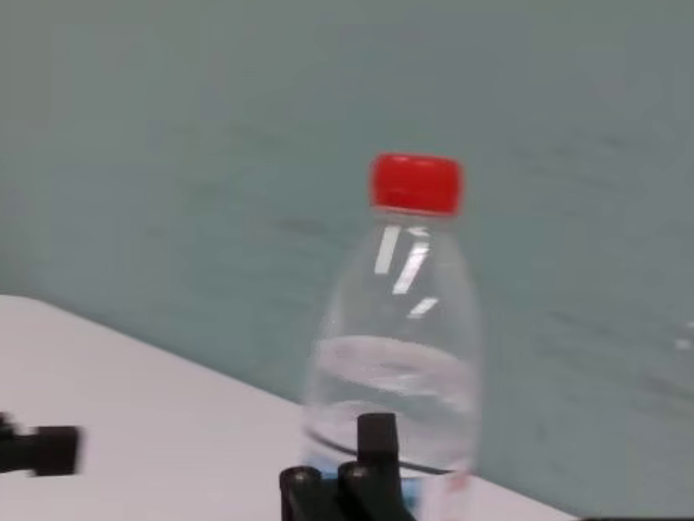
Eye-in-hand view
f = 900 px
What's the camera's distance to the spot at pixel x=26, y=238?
Looking through the camera, the spot at pixel x=26, y=238 is about 98.4 centimeters away.
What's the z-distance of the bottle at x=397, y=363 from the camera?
The distance from the camera to the bottle at x=397, y=363 comes out to 29.5 centimeters.
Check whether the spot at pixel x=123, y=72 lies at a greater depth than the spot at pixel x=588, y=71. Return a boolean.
true
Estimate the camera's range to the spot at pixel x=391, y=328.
The depth of the spot at pixel x=391, y=328 is 29.7 centimeters.
